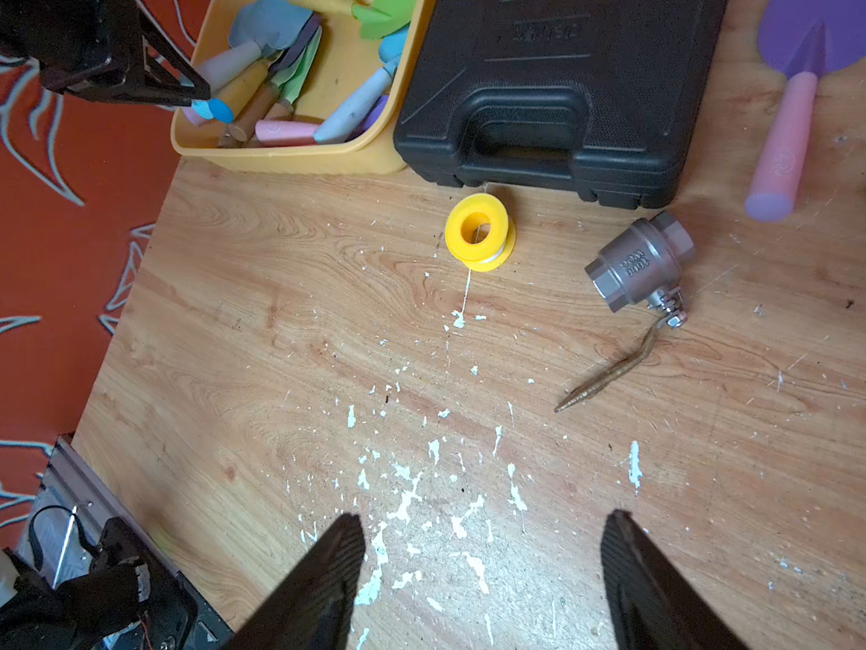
nearest to tool tip (the purple shovel vs the black case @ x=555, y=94): the black case
left-right and up-down from the gripper's centerline to the handle @ x=778, y=170: 7.0 inches right, 2.5 inches up
fingertip plane to the handle @ x=778, y=170: 7.0 inches
